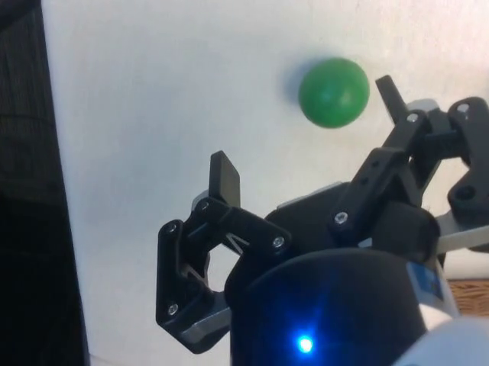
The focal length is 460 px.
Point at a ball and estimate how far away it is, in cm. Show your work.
Location: (335, 92)
Endpoints: (300, 107), (367, 78)
Size in pixels = sqrt((367 - 300)**2 + (107 - 78)**2) = 73 px
True size ~ 4.3 cm
Depth = focal length * true size / size in pixels = 460 * 4.3 / 73 = 27.1 cm
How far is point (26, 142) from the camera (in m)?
1.29
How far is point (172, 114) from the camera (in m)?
0.34
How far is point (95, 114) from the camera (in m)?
0.34
